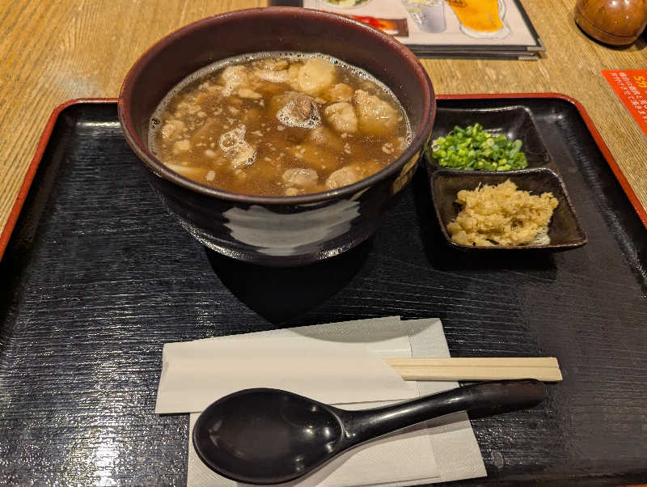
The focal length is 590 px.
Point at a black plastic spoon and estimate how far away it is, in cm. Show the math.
Position in the image: (324, 429)
Endpoints: (196, 446), (545, 391)
Size in pixels = sqrt((545 - 196)**2 + (446 - 391)**2) = 353 px
True size ~ 15.8 cm
Depth = focal length * true size / size in pixels = 590 * 15.8 / 353 = 26.4 cm
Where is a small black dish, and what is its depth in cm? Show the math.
Position in the image: (526, 182)
Endpoints: (432, 187), (579, 221)
Size in pixels = sqrt((579 - 432)**2 + (221 - 187)**2) = 151 px
True size ~ 9.5 cm
Depth = focal length * true size / size in pixels = 590 * 9.5 / 151 = 37.1 cm
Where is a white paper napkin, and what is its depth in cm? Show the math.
Position in the image: (391, 448)
Endpoints: (185, 409), (471, 431)
Size in pixels = sqrt((471 - 185)**2 + (431 - 409)**2) = 287 px
True size ~ 12.9 cm
Depth = focal length * true size / size in pixels = 590 * 12.9 / 287 = 26.5 cm
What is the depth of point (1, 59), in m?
0.47
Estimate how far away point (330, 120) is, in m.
0.33
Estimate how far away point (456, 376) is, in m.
0.28
